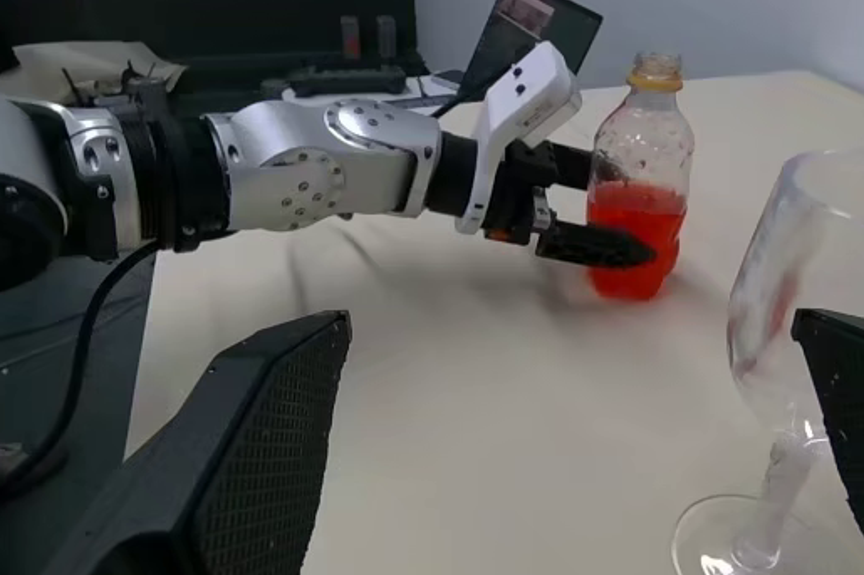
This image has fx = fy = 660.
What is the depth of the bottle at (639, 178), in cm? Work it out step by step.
Actual size ≈ 15.0 cm
Edge pixels: (624, 298), (656, 53)
Size in the image = √((656 - 624)² + (298 - 53)²) = 247 px
Depth = focal length · actual size / size in the image = 660 · 15.0 / 247 = 40.1 cm
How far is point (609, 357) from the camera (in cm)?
38.1
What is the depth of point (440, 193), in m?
0.374
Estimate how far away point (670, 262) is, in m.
0.421
